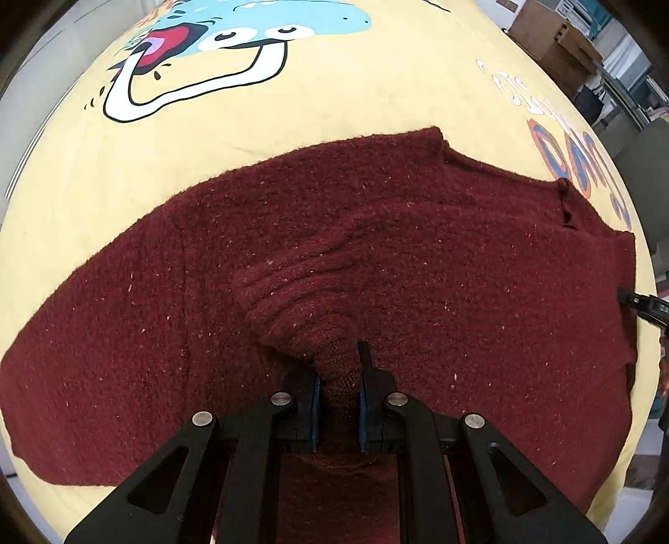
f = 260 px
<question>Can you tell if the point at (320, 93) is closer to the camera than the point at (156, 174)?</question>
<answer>Nope</answer>
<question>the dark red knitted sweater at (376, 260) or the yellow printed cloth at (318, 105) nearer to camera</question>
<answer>dark red knitted sweater</answer>
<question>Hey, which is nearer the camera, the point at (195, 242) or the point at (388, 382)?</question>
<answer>point at (388, 382)</answer>
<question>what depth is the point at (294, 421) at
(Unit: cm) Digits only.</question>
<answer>7.4</answer>
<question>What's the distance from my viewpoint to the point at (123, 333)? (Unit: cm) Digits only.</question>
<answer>10.4</answer>
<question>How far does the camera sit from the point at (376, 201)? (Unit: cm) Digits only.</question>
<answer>13.6</answer>
